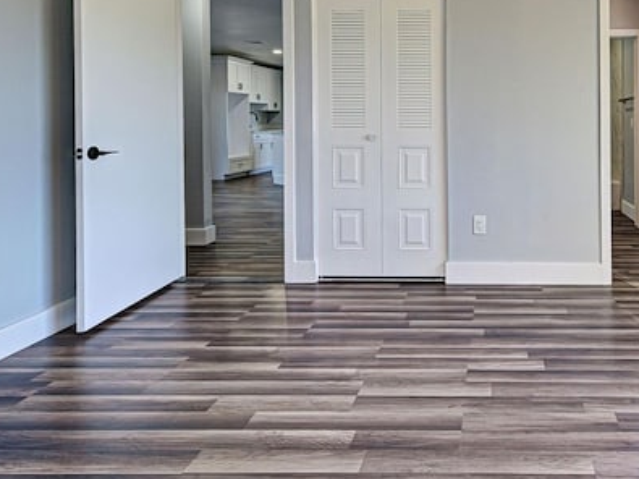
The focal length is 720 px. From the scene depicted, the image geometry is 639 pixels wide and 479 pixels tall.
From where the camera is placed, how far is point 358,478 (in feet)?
6.68

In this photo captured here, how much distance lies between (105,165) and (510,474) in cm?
256

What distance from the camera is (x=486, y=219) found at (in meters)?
4.62

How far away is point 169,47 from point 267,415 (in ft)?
9.14

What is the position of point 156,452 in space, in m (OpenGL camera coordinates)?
(-0.49, -0.64, -2.26)

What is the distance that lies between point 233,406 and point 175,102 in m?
2.55

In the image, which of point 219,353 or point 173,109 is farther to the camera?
point 173,109

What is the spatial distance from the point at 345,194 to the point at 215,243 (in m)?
2.08

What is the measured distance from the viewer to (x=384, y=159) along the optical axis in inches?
186

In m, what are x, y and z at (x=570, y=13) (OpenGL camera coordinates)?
(1.59, 1.43, -4.40)

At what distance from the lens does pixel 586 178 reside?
14.8ft

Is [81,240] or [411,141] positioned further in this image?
[411,141]

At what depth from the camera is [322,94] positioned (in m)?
4.70

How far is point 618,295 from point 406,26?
2.14m

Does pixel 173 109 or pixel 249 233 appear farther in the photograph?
pixel 249 233

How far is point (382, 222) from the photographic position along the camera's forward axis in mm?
4763

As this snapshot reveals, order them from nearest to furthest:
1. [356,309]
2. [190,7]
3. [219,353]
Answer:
[219,353] → [356,309] → [190,7]

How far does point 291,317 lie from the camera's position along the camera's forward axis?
3.88 metres

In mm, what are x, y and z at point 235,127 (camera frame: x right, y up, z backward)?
(-1582, 2133, -13686)

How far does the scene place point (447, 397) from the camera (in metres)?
2.63

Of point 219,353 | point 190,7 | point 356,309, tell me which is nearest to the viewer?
point 219,353

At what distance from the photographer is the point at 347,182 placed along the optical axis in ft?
15.6

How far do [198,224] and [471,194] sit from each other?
275cm
